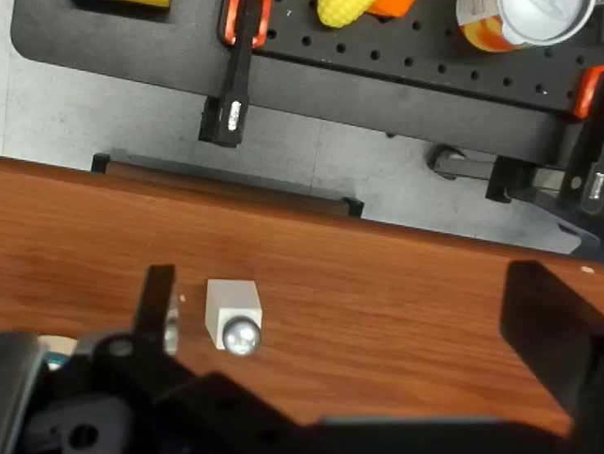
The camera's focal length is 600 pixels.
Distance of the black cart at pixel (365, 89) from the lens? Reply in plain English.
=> Depth: 17.7 inches.
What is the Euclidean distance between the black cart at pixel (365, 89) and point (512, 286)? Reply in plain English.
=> Roughly 12.2 inches.
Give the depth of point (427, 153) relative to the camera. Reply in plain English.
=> Point (427, 153) sits about 49.1 inches away.
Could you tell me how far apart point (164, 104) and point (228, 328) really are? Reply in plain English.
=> I'd say 32.1 inches.
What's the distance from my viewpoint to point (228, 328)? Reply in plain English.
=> 15.3 inches.
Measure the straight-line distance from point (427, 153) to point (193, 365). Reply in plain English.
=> About 35.2 inches apart.
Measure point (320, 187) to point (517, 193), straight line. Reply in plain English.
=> It's about 28.0 inches.
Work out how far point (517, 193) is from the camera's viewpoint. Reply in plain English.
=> Point (517, 193) sits about 20.2 inches away.
